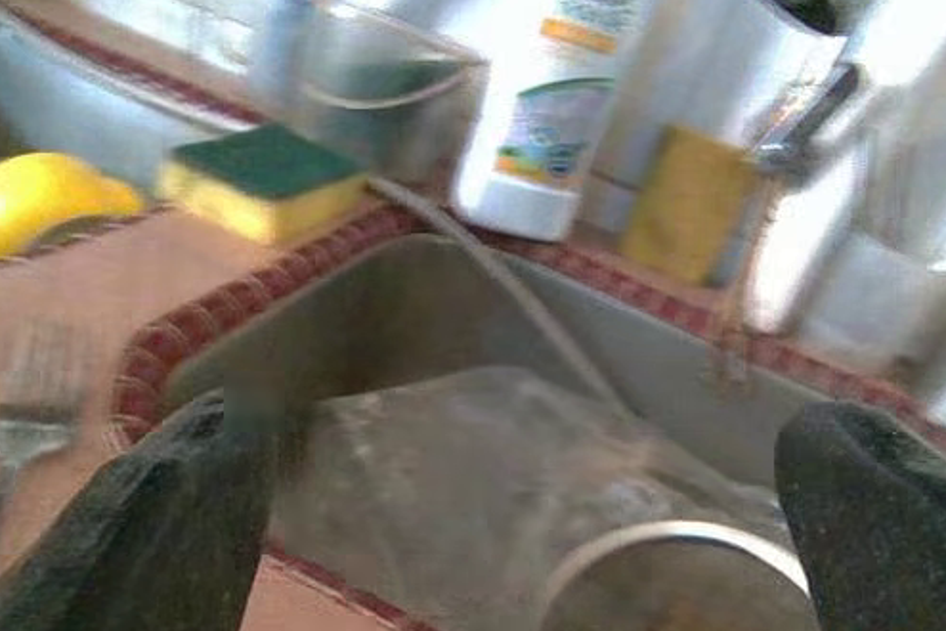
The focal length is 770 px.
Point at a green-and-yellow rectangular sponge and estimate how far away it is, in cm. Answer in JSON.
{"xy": [262, 182], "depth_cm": 37.7}
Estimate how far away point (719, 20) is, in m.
0.463
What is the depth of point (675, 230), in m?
0.495
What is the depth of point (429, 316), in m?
0.492
